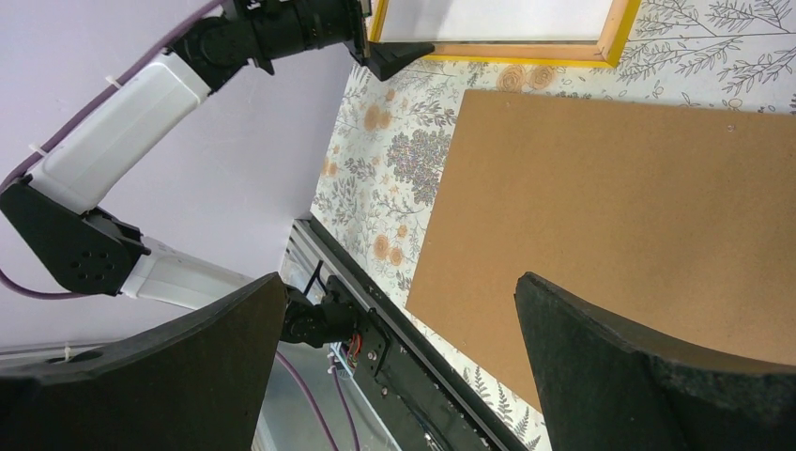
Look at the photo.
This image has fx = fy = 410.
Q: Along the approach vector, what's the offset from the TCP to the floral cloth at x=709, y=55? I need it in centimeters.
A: Close to 23 cm.
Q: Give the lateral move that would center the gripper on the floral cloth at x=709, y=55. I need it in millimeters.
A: 242 mm to the right.
